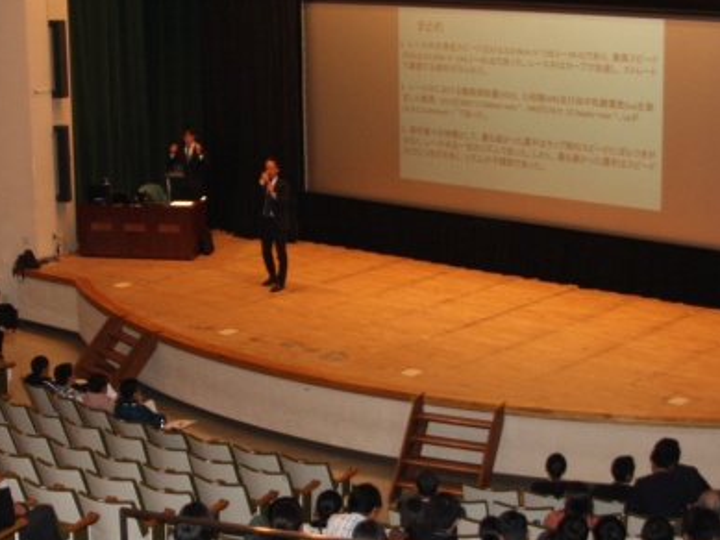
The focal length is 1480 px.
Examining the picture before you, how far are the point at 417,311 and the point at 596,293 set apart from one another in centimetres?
200

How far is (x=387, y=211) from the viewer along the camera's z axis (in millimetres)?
16809

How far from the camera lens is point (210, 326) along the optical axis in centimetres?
1395

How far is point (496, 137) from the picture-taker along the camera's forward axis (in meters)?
15.7

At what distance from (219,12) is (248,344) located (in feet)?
17.6

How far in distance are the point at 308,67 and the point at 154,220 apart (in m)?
2.54

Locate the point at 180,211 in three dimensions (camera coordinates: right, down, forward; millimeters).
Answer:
(-1994, -647, 16299)

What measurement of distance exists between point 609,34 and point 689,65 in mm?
832

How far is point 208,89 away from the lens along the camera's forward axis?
17573mm

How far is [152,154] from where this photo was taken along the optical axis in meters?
17.7

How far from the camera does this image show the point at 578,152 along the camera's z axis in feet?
49.8

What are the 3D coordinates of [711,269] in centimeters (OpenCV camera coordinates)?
(338, -2, 1470)

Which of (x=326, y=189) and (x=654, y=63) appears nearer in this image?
(x=654, y=63)

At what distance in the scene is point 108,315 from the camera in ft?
47.7

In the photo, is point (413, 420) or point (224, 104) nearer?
point (413, 420)

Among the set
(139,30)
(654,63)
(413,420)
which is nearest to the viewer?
(413,420)

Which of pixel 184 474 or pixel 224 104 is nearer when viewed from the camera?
pixel 184 474

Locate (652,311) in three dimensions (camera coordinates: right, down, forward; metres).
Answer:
(2.82, 0.39, 14.76)

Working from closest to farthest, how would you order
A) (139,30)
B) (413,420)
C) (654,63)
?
1. (413,420)
2. (654,63)
3. (139,30)

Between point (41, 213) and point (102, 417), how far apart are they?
5.25 metres

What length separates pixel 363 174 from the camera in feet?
55.3

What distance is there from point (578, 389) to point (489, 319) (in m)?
2.18

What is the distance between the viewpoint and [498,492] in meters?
10.4
